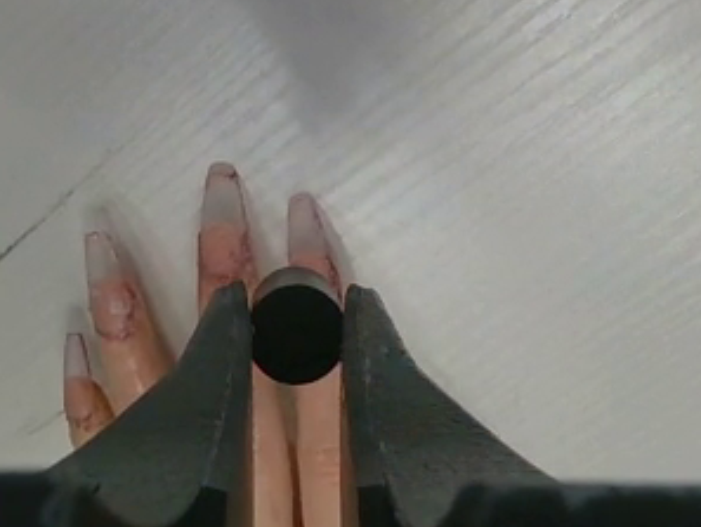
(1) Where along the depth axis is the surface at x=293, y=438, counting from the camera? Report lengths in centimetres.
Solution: 19.7 cm
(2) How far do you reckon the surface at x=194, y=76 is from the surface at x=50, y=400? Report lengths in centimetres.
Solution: 9.5 cm
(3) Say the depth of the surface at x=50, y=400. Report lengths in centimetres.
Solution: 22.6 cm
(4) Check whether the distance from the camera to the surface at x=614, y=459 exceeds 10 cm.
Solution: yes
